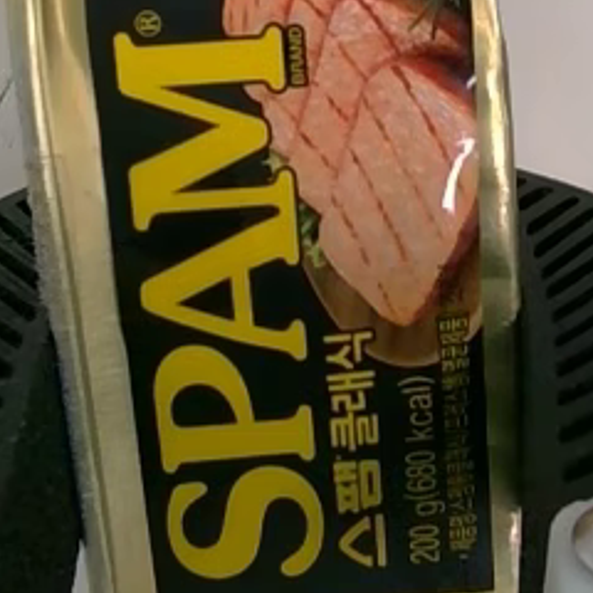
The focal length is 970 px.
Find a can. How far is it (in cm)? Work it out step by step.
Location: (265, 100)
Edge pixels: (46, 304), (514, 243)
Size in the image = √((514 - 46)² + (304 - 243)²) = 472 px
Real size ≈ 4.7 cm
Depth = focal length × real size / size in the image = 970 × 4.7 / 472 = 9.7 cm
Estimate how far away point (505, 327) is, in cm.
9.9
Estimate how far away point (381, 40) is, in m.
0.095
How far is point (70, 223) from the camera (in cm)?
9.3
